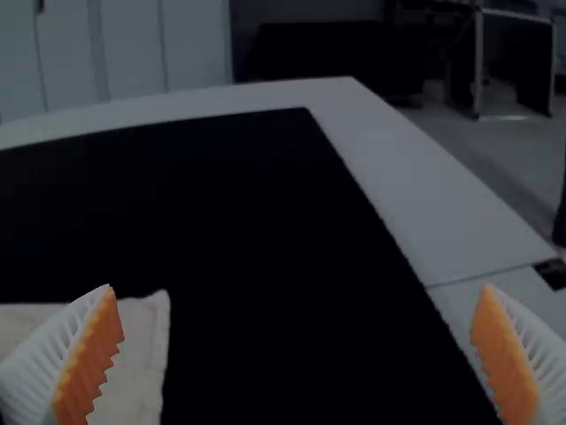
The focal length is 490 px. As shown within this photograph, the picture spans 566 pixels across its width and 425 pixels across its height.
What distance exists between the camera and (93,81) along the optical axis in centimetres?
319.3

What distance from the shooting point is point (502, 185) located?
2.31 metres

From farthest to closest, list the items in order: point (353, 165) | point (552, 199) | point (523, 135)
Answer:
point (523, 135)
point (552, 199)
point (353, 165)

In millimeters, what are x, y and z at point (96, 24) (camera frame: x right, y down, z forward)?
(-1377, -1409, 2969)

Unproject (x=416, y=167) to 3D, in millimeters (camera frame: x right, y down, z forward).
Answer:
(180, -76, 672)

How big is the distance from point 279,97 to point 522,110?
3.18m

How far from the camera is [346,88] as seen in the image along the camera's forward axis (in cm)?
105.4

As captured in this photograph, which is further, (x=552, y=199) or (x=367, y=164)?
(x=552, y=199)

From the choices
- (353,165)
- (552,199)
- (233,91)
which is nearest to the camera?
(353,165)

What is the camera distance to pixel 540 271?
1.465 feet

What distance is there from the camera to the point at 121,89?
10.792 ft

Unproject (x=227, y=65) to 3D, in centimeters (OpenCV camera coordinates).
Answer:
(-44.7, -113.1, 336.4)

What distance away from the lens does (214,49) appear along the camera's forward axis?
129.06 inches

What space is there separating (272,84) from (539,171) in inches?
79.16

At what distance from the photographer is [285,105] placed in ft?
3.11

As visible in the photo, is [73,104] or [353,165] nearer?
[353,165]

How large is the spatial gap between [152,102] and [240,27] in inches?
113.41

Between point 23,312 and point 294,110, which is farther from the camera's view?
point 294,110

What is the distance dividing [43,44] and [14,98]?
1.614ft

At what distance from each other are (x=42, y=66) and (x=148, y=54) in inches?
33.07

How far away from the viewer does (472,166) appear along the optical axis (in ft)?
8.22

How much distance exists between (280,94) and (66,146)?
473mm

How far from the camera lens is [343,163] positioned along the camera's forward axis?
0.66m
